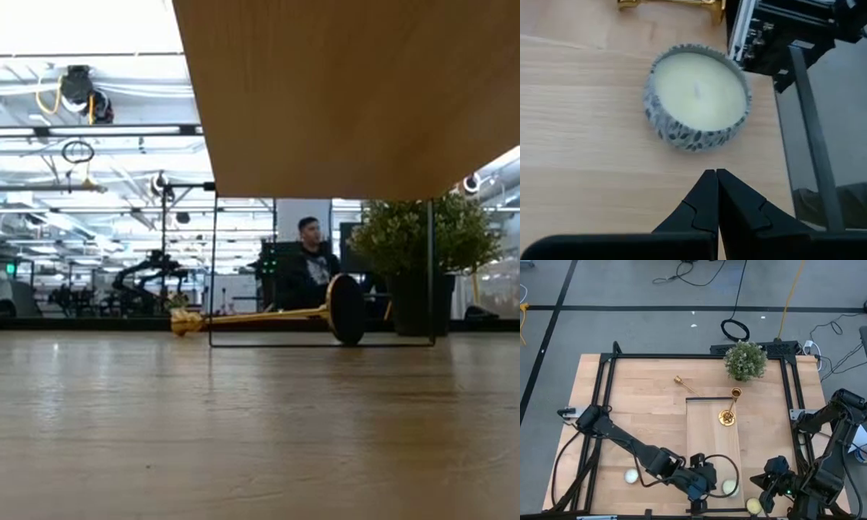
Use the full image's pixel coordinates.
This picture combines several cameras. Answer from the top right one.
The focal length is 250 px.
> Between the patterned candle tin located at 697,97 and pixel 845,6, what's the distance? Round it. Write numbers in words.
forty-nine centimetres
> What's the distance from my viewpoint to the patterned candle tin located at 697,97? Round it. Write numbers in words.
fourteen centimetres
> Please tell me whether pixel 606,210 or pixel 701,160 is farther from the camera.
pixel 701,160
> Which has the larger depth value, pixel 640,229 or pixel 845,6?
pixel 845,6
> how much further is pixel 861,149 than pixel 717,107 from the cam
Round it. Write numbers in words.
one hundred thirty-nine centimetres
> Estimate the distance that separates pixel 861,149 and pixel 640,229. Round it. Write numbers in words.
one hundred seventy-six centimetres
